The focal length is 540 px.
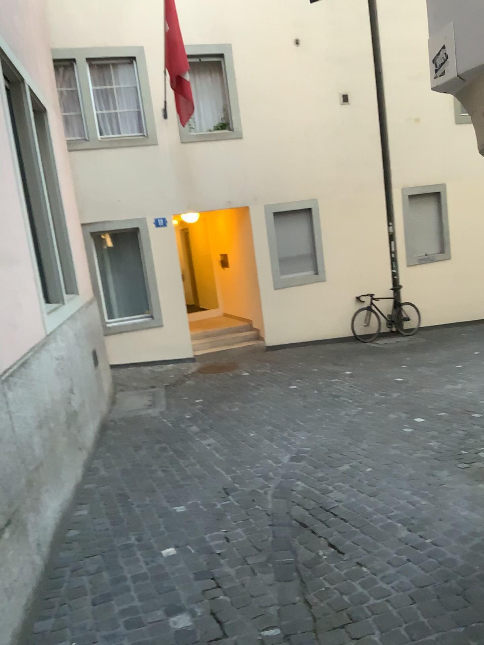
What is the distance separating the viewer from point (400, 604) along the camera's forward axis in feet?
7.71

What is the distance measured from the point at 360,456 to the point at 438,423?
102cm

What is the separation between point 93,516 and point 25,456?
0.89m

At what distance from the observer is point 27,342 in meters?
3.40

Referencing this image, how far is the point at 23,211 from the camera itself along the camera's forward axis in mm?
3988

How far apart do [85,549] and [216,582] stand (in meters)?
0.90

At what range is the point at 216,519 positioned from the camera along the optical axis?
3.43 m

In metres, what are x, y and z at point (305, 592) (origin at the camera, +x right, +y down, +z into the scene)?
(0.31, 1.32, 2.57)

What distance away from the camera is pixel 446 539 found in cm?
281

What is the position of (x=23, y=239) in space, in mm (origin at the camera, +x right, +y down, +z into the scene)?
(-1525, -532, 3766)

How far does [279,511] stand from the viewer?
11.3 ft

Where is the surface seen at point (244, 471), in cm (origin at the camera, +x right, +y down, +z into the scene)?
(3, 122, 421)

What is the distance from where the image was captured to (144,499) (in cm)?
384

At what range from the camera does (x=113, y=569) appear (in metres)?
2.92

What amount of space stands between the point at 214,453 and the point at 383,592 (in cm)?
239

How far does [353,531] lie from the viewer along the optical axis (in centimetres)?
305
